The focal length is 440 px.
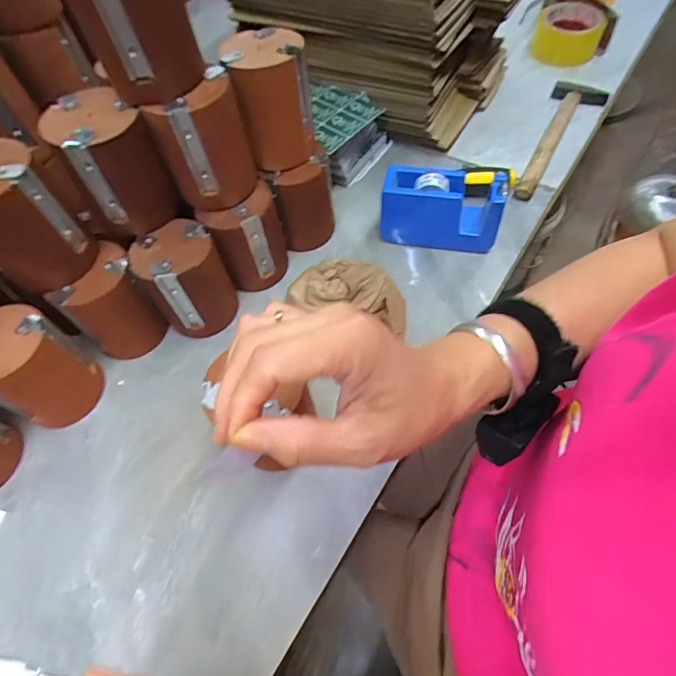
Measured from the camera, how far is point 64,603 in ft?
1.147

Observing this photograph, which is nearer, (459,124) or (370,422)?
(370,422)

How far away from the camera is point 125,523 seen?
14.84 inches

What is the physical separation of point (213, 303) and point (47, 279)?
0.468ft

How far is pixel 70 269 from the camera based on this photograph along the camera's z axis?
15.37 inches

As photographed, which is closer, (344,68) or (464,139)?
(344,68)

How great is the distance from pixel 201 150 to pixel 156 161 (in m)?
0.044

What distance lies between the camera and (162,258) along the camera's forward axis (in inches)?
15.86

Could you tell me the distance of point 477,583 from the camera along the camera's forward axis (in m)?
0.339

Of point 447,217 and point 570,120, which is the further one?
point 570,120

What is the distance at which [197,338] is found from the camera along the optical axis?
48.0cm

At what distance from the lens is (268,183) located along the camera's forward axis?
44.6 cm

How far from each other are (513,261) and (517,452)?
0.274m

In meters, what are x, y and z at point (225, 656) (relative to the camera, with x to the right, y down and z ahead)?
(-0.083, 0.236, 0.322)

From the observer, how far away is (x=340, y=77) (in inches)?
21.54

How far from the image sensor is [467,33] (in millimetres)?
528

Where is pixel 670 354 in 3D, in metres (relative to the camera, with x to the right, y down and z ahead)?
(0.147, 0.007, 0.194)

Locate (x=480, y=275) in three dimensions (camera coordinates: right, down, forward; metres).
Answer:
(0.160, -0.070, 0.493)

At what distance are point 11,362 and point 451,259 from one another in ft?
1.454

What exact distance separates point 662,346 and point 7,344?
1.497 feet

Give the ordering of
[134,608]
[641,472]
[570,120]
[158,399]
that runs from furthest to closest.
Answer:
[570,120], [158,399], [134,608], [641,472]

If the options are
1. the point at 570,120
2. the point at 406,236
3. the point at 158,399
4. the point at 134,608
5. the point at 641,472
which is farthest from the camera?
the point at 570,120

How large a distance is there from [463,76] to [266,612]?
649 mm
